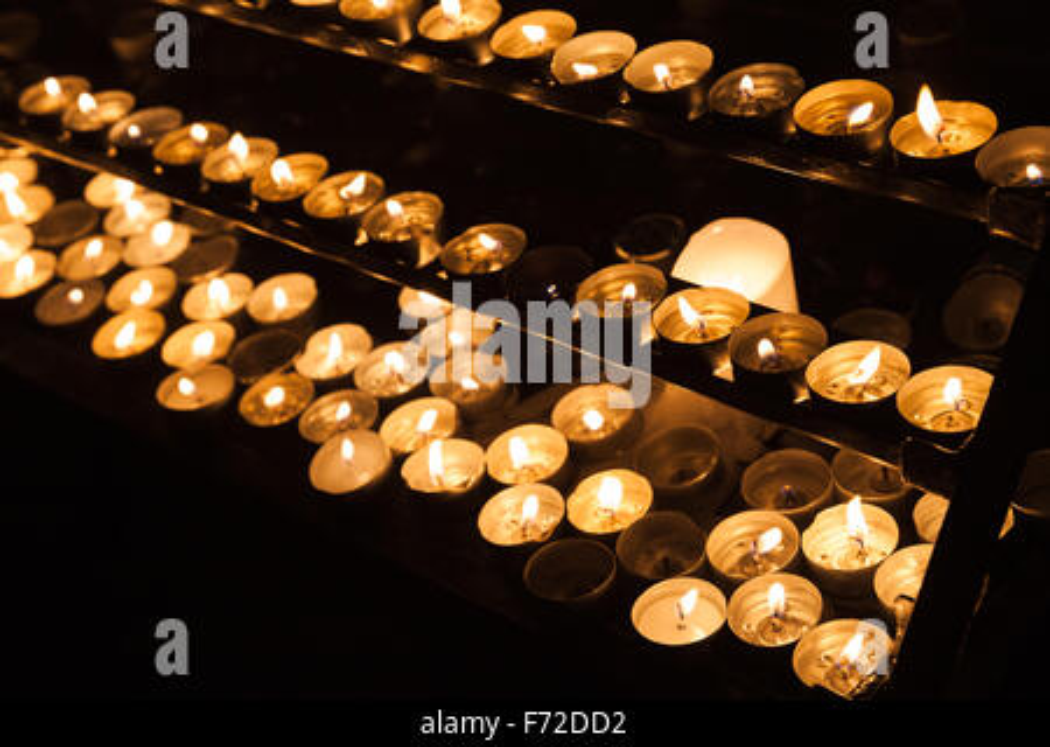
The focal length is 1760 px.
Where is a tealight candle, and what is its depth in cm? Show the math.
Pixel: (941, 129)
Endpoints: (890, 138), (997, 120)
Size in pixels = √((997 − 890)² + (138 − 120)²) = 109 px
Real size ≈ 3.9 cm
Depth = focal length × real size / size in pixels = 1760 × 3.9 / 109 = 63.0 cm
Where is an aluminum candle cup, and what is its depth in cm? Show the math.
Pixel: (775, 353)
Endpoints: (733, 377), (822, 327)
Size in pixels = √((822 − 733)² + (377 − 327)²) = 102 px
Real size ≈ 3.8 cm
Depth = focal length × real size / size in pixels = 1760 × 3.8 / 102 = 65.6 cm
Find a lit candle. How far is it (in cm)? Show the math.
Pixel: (680, 612)
Endpoints: (631, 619), (724, 605)
Size in pixels = √((724 − 631)² + (619 − 605)²) = 94 px
Real size ≈ 3.9 cm
Depth = focal length × real size / size in pixels = 1760 × 3.9 / 94 = 73.0 cm
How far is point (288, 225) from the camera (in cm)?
77.7
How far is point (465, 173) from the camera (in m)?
0.899
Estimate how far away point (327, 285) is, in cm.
95.5
